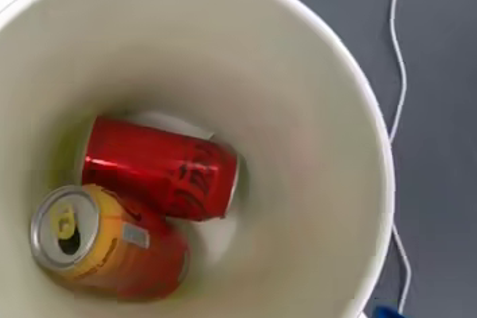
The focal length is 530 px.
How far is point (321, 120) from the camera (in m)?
0.27
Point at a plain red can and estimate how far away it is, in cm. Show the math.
Location: (162, 167)
Endpoints: (86, 155), (234, 190)
Size in the image = √((234 − 86)² + (190 − 155)²) = 152 px
Actual size ≈ 11.0 cm
Depth = focal length × actual size / size in the image = 530 × 11.0 / 152 = 38.4 cm
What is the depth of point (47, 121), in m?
0.34
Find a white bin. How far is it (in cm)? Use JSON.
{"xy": [305, 64], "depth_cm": 25.5}
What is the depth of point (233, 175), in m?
0.39
